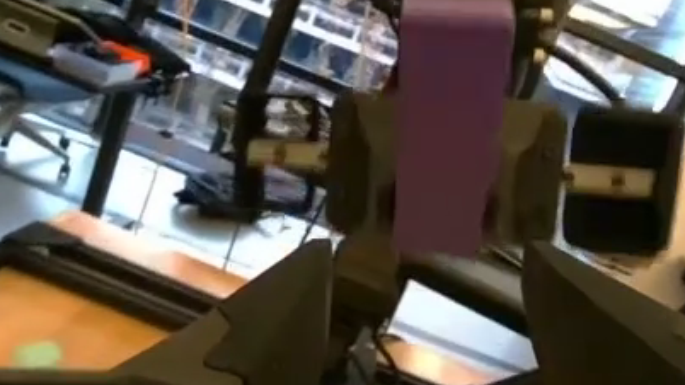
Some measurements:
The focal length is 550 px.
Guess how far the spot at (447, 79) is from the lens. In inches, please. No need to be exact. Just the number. 5
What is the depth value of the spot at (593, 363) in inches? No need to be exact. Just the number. 3
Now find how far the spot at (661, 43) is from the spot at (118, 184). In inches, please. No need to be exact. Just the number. 129
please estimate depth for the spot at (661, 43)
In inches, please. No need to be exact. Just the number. 128
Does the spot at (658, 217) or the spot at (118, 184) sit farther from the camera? spot at (118, 184)
